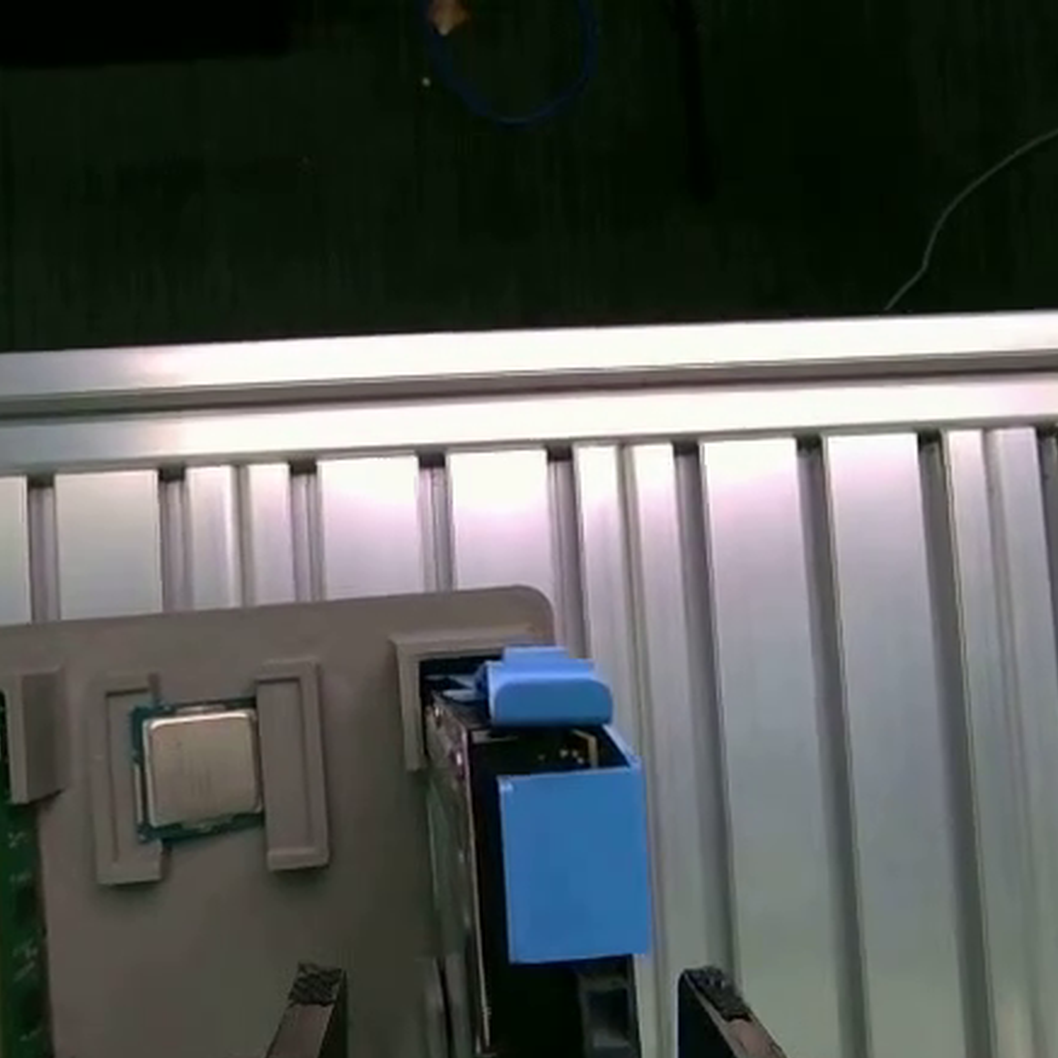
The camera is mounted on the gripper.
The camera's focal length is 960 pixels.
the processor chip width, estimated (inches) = 1.3
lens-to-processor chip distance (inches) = 10.5
